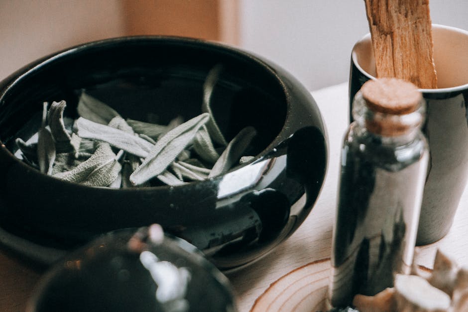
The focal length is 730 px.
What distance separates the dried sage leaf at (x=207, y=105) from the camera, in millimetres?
445
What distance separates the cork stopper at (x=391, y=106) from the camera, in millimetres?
299
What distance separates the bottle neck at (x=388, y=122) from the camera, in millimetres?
307
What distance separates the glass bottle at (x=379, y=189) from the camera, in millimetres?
329
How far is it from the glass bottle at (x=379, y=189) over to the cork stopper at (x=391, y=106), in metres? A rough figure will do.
0.05
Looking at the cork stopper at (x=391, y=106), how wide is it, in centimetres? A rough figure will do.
3
